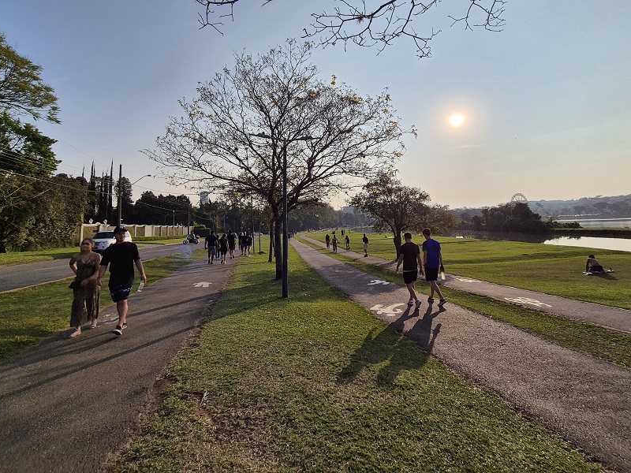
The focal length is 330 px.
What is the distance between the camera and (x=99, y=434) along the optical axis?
113 inches

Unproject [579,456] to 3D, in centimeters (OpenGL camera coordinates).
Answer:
(203, -168, -251)

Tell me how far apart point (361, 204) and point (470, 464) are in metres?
24.0

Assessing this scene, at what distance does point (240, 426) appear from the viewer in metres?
2.95

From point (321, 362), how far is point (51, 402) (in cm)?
300

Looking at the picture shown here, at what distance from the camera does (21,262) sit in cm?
1852

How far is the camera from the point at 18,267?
53.8 ft

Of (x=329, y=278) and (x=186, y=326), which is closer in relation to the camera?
(x=186, y=326)

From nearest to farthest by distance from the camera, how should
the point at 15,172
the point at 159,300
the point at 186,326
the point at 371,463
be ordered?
1. the point at 371,463
2. the point at 186,326
3. the point at 159,300
4. the point at 15,172

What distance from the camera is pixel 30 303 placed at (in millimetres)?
8012

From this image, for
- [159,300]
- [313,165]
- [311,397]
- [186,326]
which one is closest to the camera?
[311,397]

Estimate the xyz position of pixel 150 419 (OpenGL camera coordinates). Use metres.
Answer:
(-1.53, -1.70, -3.08)

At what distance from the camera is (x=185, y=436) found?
280 cm

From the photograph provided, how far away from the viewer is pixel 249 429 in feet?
9.55

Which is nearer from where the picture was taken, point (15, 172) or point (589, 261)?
point (589, 261)

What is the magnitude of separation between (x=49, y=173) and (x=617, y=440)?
38667mm

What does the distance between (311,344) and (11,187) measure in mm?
29554

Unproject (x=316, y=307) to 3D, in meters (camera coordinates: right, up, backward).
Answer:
(0.04, -1.76, -8.27)

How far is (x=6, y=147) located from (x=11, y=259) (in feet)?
48.4

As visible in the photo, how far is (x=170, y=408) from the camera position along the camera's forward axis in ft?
10.7

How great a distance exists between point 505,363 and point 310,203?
11269mm

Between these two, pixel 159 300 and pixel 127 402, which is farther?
pixel 159 300

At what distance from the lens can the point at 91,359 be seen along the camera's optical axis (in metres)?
4.73
